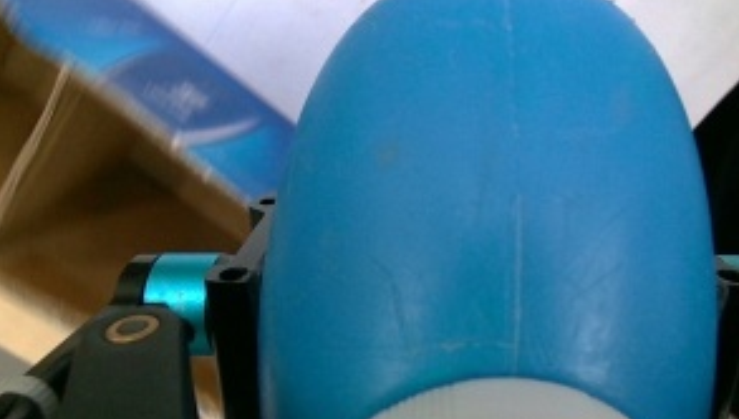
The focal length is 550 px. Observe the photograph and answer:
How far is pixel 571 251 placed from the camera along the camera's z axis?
65 mm

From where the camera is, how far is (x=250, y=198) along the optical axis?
22.4cm

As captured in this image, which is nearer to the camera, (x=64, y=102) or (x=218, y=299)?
(x=218, y=299)

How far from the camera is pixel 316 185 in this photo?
0.247ft

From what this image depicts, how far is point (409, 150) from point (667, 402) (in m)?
0.044

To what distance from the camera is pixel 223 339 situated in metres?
0.086

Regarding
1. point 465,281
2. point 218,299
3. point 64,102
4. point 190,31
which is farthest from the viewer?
point 190,31

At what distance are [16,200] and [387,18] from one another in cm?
23.2

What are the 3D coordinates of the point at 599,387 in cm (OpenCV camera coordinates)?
(2.7, 2.1, 6.1)

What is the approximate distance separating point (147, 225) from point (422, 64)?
309 millimetres

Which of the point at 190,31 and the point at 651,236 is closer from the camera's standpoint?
the point at 651,236

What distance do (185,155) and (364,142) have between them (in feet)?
0.529

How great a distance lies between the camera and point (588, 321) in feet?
0.207

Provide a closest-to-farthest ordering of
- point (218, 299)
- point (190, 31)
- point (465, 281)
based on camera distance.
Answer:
1. point (465, 281)
2. point (218, 299)
3. point (190, 31)

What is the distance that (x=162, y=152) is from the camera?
0.387 meters

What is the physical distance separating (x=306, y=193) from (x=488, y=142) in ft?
0.083

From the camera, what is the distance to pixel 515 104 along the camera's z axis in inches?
2.81

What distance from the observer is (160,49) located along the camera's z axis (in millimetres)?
299

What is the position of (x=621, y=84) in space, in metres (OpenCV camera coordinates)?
(0.036, -0.018, 0.075)

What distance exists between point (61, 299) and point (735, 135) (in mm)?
483

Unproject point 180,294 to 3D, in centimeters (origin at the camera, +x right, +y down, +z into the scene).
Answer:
(-3.0, 1.3, 8.9)

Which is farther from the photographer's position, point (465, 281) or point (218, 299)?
point (218, 299)

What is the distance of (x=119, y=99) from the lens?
21.6 cm
